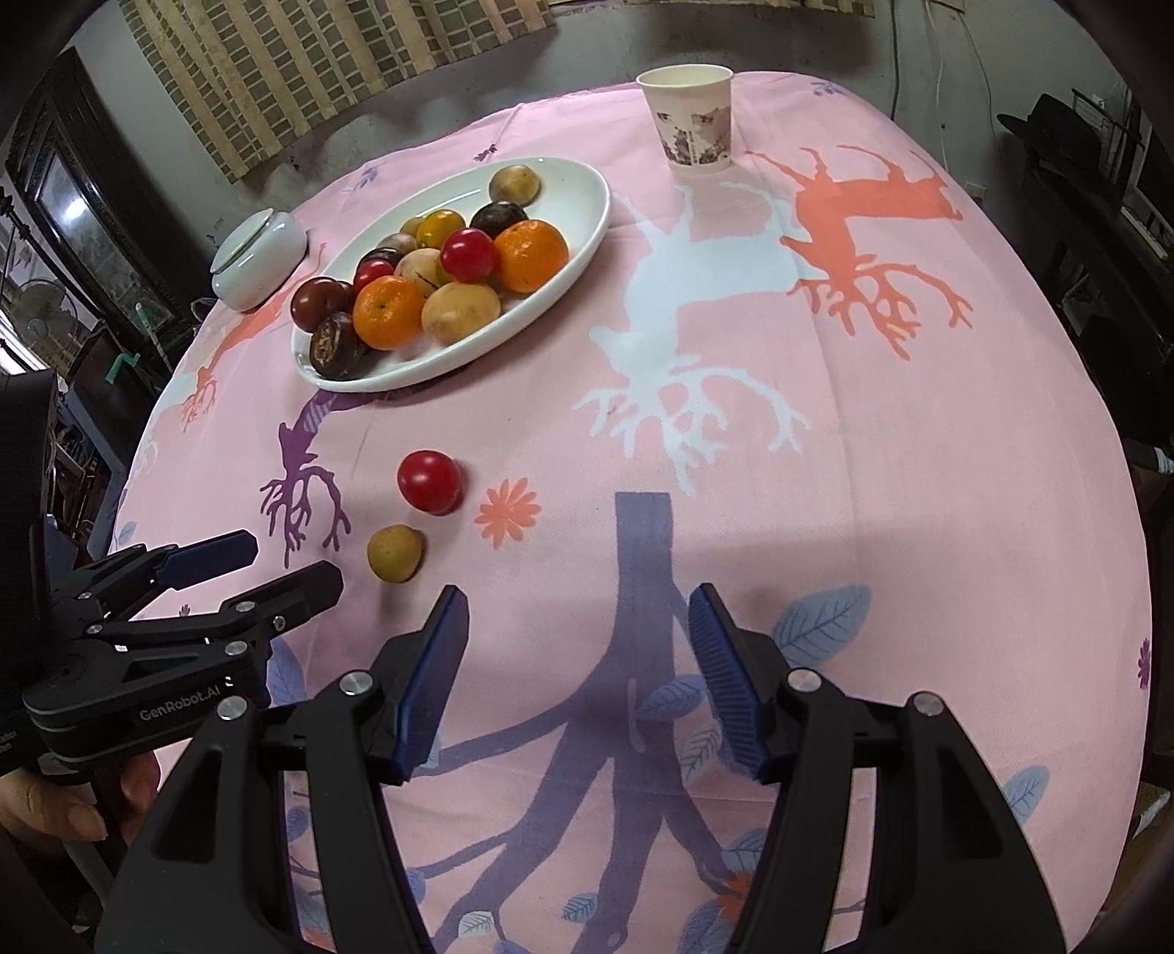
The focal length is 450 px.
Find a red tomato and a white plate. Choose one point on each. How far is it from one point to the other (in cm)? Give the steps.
Red tomato: pixel (430, 478), depth ~ 20.2 cm
White plate: pixel (572, 200), depth ~ 29.3 cm
Gap across the image ~ 21.9 cm
Depth gap = 29.3 - 20.2 = 9.1 cm
Total distance = sqrt(gap across the image**2 + depth gap**2) = sqrt(21.9**2 + 9.1**2) = 23.7 cm
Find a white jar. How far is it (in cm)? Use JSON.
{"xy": [263, 249], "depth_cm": 37.5}
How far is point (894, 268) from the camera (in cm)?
19.3
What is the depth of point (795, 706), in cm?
6.8
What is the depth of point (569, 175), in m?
0.293
